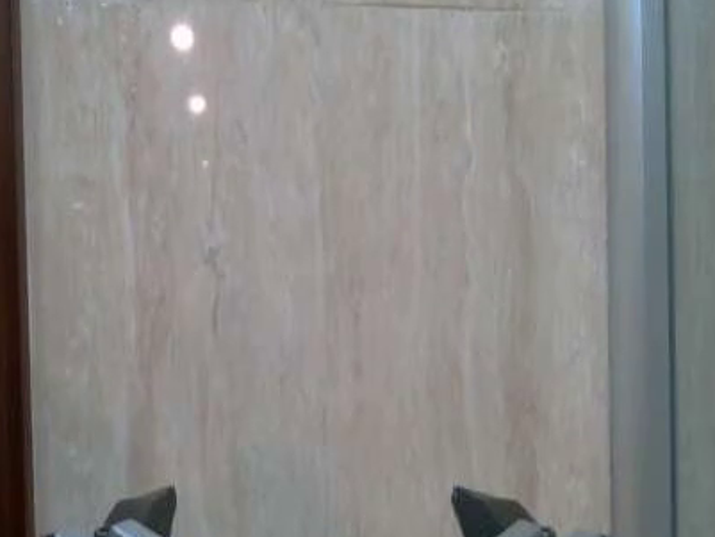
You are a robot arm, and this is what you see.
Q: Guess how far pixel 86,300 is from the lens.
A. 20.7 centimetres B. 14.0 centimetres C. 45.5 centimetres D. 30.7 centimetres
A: C. 45.5 centimetres
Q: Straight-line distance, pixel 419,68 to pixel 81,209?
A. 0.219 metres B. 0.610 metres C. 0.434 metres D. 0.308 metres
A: D. 0.308 metres
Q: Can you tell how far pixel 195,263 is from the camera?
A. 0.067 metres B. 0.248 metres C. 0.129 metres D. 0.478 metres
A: D. 0.478 metres
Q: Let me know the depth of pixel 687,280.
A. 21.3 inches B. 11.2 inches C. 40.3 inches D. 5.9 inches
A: A. 21.3 inches
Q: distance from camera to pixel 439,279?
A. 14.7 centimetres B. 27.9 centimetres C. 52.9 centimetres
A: C. 52.9 centimetres
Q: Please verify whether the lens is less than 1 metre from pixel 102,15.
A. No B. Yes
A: B. Yes
